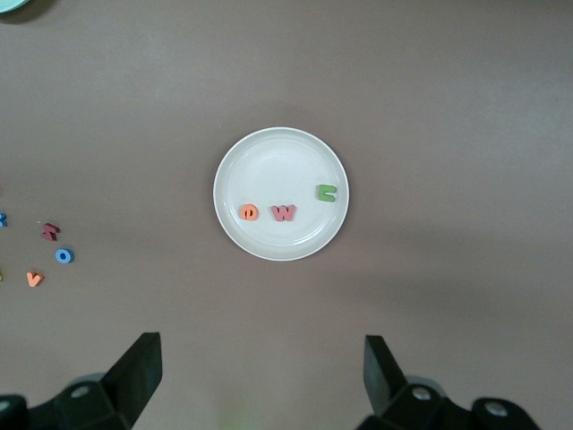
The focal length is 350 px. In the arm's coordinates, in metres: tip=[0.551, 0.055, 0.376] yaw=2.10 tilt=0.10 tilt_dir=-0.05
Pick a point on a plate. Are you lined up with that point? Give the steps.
Plate: at (281, 193)
Where the gripper would land: (293, 206)
Error right in the image ≈ -0.017 m
Error up in the image ≈ 0.020 m
Image right, in the arm's axes = (cos(yaw), sin(yaw)) = (cos(2.10), sin(2.10)) = (-0.505, 0.863)
Image up, in the arm's axes = (-sin(yaw), cos(yaw)) = (-0.863, -0.505)
Move = error right × image right + error up × image up = -0.017 × (-0.505, 0.863) + 0.020 × (-0.863, -0.505) = (-0.009, -0.025) m
Goal = tip + move = (0.551, 0.055) + (-0.009, -0.025) = (0.542, 0.030) m
Distance to move = √((-0.009)² + (-0.025)²) = 0.027 m
Lined up (within 0.02 m)? 0.027 ≥ 0.02, so no
